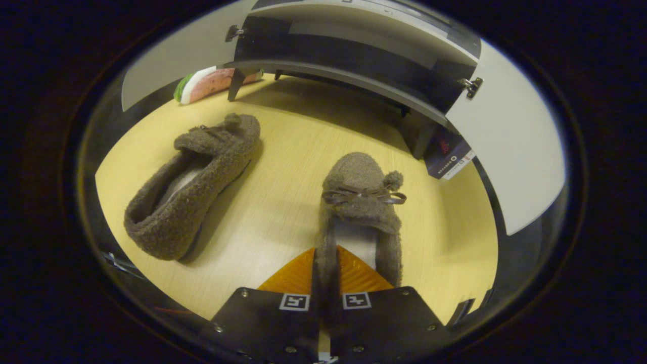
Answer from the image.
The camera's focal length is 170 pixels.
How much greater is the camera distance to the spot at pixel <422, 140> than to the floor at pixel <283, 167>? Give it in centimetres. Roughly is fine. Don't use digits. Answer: Seven centimetres.
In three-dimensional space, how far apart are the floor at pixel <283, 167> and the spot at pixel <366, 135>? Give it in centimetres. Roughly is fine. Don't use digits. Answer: Nineteen centimetres.
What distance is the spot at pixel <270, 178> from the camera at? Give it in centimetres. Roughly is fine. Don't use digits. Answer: Nineteen centimetres.
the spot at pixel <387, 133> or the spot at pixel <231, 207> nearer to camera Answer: The spot at pixel <231, 207>.
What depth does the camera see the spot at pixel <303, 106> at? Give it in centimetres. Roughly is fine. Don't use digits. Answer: Thirty-three centimetres.
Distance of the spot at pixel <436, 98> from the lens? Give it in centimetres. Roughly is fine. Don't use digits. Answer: Twenty-eight centimetres.
